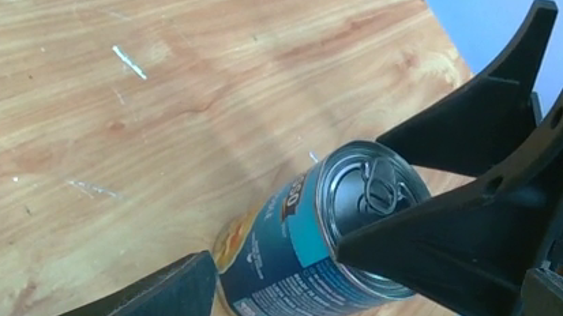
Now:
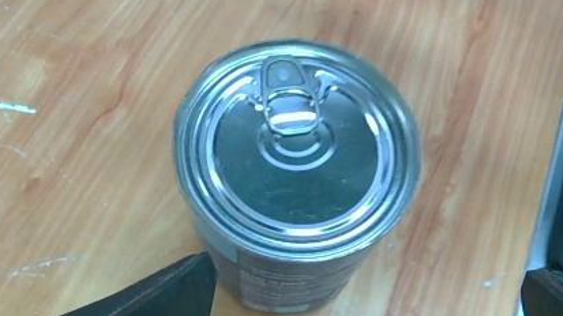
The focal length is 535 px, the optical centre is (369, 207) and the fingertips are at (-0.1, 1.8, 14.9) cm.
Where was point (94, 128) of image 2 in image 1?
[180, 116]
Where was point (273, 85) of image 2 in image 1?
[377, 172]
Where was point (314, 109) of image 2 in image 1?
[391, 200]
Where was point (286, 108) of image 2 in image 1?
[378, 190]
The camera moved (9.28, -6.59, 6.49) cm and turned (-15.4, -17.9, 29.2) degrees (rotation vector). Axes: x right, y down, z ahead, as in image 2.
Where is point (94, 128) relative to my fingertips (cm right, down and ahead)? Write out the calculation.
Same point in image 1: (180, 116)
Lens distortion: small
With the camera's turn undone = (180, 116) rotated by (15.4, 17.9, -29.2) degrees = (287, 40)
Parallax in x = 287 - 94 = 193 px
Pixels from centre = 287 - 369 = -82 px
Depth = (focal length * move right - pixels from centre * move ahead) / parallax = (535 * 9.28 - (-82) * 6.49) / 193 = (4964.8 - (-532.18)) / 193 = 5496.98 / 193 = 28.5 cm
Right of the camera ≈ -14.9 cm
Down from the camera ≈ -4.3 cm
From the fingertips = (right, down, depth) - fingertips = (-14.9, -4.3, 28.5) - (-0.1, 1.8, 14.9) = (-14.8, -6.1, 13.6) cm
Between the fingers? no
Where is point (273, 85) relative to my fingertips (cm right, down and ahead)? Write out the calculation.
Same point in image 1: (377, 172)
Lens distortion: small
With the camera's turn undone = (377, 172) rotated by (15.4, 17.9, -29.2) degrees = (490, -23)
Parallax in x = 490 - 273 = 217 px
Pixels from centre = 490 - 369 = 121 px
Depth = (focal length * move right - pixels from centre * move ahead) / parallax = (535 * 9.28 - 121 * 6.49) / 217 = (4964.8 - 785.29) / 217 = 4179.51 / 217 = 19.3 cm
Right of the camera = (x - centre x) * depth / focal length = (273 - 369) * 19.3 / 535 = -3.5 cm
Down from the camera = (y - centre y) * depth / focal length = (85 - 207) * 19.3 / 535 = -4.4 cm
From the fingertips = (right, down, depth) - fingertips = (-3.5, -4.4, 19.3) - (-0.1, 1.8, 14.9) = (-3.4, -6.2, 4.4) cm
Between the fingers? no
